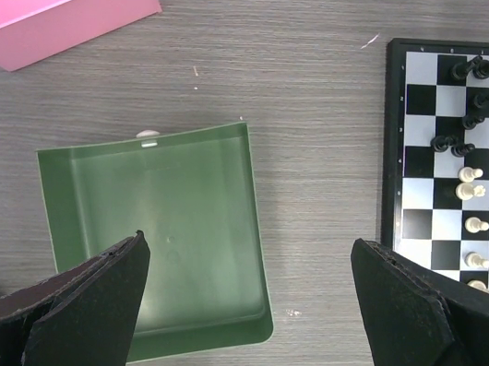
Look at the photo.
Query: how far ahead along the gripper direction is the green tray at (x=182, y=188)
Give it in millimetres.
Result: 168 millimetres forward.
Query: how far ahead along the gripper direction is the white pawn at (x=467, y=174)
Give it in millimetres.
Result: 171 millimetres forward.
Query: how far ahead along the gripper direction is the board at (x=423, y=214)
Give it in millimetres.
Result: 144 millimetres forward.
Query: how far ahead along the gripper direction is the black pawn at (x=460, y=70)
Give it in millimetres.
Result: 249 millimetres forward.
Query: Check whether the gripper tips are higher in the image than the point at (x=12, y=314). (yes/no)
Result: Yes.
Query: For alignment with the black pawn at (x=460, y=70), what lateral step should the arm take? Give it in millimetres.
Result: Something like 208 millimetres right.
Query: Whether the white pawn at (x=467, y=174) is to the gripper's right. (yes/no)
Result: yes
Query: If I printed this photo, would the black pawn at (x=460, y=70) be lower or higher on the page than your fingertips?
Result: In the photo, the black pawn at (x=460, y=70) appears higher than the fingertips.
